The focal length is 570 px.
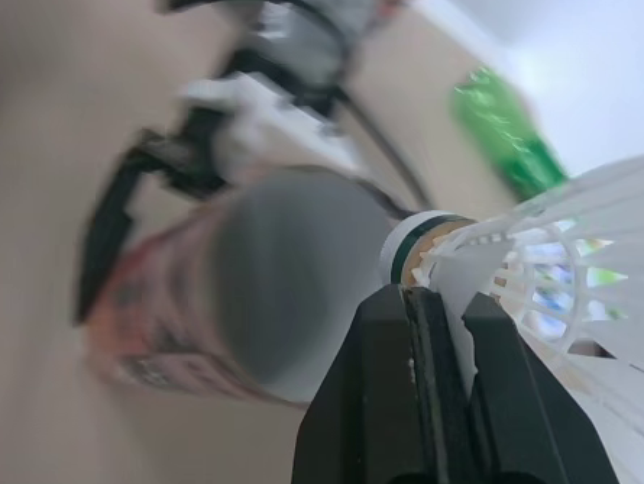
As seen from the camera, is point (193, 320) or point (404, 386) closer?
point (404, 386)

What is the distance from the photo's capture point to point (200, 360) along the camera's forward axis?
0.152 meters

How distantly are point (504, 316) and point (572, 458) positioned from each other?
0.068ft

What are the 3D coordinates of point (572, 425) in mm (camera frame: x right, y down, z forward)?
(28, 21, 62)

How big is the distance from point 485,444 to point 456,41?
2.643 ft

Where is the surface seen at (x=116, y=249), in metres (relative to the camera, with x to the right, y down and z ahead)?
(-0.084, 0.003, 0.243)

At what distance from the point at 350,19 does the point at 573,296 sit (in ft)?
0.641

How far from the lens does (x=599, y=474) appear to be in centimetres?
5.8

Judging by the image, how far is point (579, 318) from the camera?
0.397 ft

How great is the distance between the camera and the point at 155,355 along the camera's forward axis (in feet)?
0.584

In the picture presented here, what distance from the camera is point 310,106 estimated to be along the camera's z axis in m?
0.266

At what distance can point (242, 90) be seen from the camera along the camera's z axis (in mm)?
239

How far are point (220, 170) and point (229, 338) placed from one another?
0.391ft

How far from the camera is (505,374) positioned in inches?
2.56

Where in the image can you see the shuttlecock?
(636,289)

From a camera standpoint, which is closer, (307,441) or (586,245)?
(307,441)

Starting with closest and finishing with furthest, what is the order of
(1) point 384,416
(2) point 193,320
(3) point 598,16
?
(1) point 384,416, (2) point 193,320, (3) point 598,16

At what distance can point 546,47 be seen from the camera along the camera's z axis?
83.1cm
